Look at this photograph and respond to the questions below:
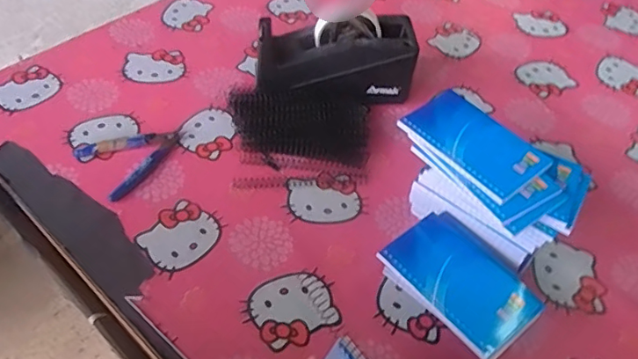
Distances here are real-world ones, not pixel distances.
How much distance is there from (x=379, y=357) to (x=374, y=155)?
9.75 inches

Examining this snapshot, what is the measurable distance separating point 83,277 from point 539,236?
442mm

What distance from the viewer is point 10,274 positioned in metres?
1.495

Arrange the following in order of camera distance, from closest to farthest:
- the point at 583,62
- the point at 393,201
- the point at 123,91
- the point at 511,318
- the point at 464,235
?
the point at 511,318 < the point at 464,235 < the point at 393,201 < the point at 123,91 < the point at 583,62

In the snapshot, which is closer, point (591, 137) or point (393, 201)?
point (393, 201)

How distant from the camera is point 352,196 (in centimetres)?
60.7

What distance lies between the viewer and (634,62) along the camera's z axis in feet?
2.697

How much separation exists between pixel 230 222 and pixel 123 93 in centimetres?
25.8

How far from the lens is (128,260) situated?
1.742ft

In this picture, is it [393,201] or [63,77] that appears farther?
[63,77]

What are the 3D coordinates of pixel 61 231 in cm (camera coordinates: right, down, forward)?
(-26.9, 5.5, 55.1)

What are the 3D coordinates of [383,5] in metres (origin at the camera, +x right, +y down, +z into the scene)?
(0.107, -0.286, 0.870)

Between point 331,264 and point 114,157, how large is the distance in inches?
11.22

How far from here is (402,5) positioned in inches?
34.51

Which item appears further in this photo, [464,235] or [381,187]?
[381,187]

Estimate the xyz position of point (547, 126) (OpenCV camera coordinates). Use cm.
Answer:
(30.9, -7.2, 71.2)

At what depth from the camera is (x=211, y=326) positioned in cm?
49.7

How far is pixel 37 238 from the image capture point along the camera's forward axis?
0.559m

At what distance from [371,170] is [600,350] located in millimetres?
299

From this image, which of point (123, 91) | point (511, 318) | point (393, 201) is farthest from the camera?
point (123, 91)

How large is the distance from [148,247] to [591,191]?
52.2cm

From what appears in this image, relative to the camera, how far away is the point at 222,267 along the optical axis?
0.539m

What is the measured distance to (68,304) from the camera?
4.753 feet
